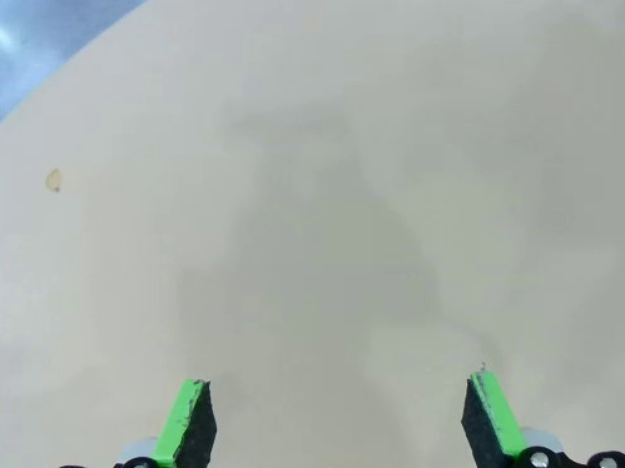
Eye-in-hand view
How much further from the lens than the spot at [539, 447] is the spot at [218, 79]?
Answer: Around 220 mm deeper.
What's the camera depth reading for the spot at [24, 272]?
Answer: 307 mm, roughly.
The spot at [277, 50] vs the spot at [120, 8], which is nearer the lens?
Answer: The spot at [277, 50] is nearer.
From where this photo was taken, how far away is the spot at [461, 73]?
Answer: Somewhere near 292 mm.
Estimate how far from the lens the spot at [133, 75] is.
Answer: About 326 mm.
